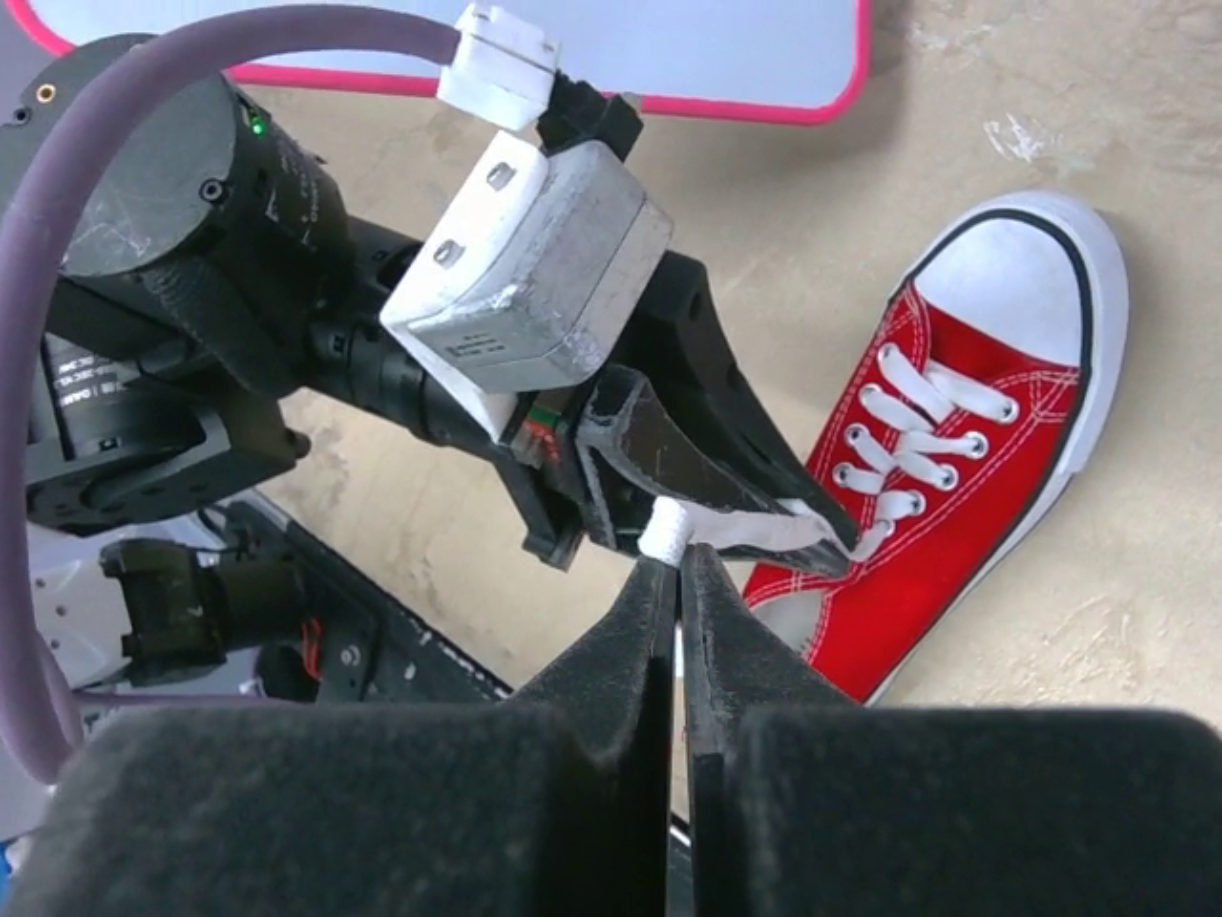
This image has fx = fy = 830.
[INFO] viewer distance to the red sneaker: 0.291 m
